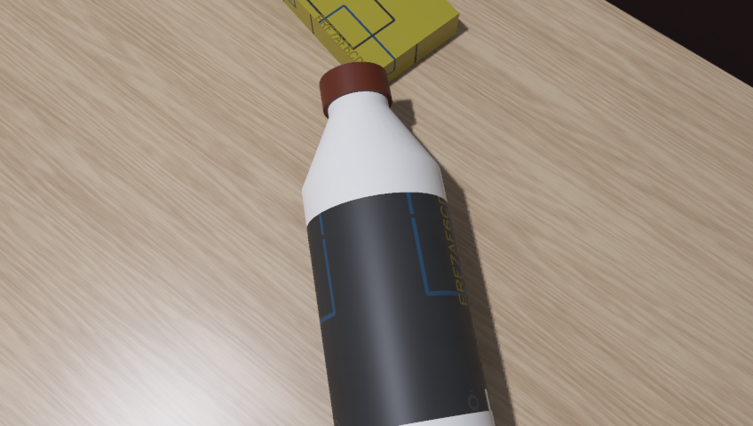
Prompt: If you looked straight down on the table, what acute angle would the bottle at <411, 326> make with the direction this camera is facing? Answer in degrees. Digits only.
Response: 9

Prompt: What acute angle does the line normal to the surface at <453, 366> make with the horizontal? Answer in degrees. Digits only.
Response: 57

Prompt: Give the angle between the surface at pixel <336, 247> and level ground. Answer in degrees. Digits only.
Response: 39

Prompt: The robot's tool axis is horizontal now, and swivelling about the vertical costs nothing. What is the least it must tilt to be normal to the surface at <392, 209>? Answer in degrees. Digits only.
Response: 83

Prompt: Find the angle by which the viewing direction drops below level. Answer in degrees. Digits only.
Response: 71

